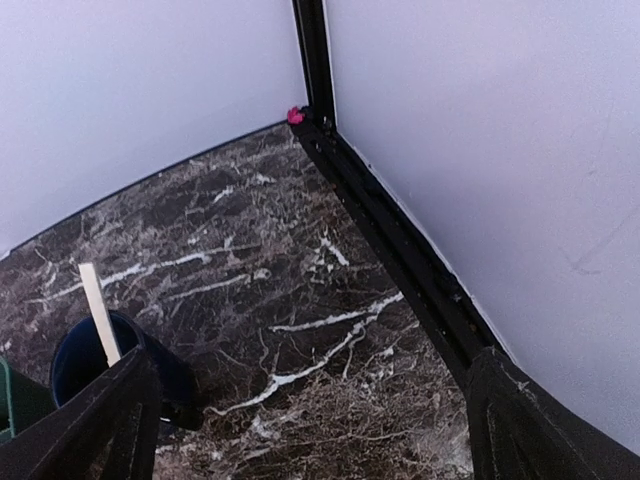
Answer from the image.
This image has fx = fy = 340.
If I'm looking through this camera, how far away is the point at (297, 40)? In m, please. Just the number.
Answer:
0.420
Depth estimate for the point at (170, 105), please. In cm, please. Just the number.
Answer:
40.7
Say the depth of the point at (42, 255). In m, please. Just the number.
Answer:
0.416
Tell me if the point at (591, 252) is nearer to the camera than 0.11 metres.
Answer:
Nope.
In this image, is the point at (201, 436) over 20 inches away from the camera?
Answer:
Nope.
